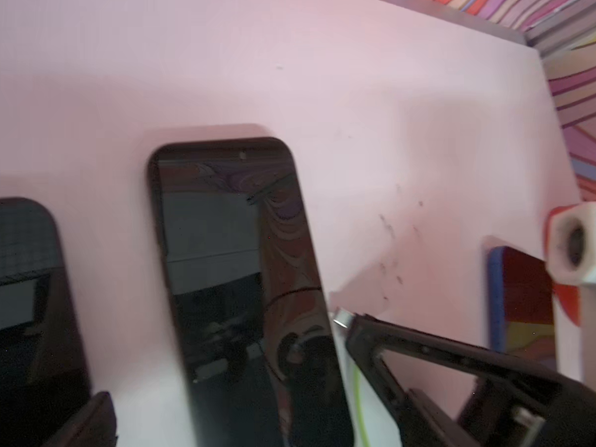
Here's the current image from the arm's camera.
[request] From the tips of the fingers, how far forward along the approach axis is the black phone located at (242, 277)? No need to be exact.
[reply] 0.06 meters.
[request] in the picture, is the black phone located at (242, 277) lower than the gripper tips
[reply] No.
